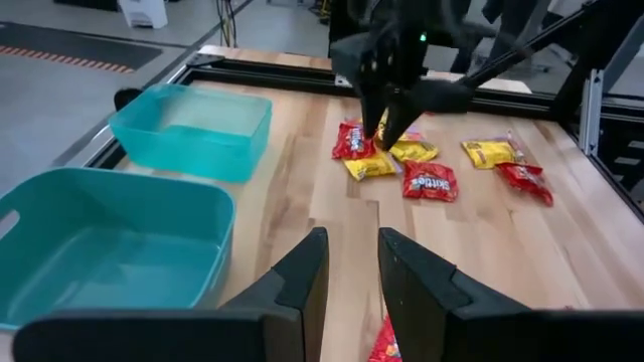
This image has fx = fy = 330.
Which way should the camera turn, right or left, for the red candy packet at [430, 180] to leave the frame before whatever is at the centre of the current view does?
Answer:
Left
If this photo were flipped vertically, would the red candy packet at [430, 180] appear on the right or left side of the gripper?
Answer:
Right
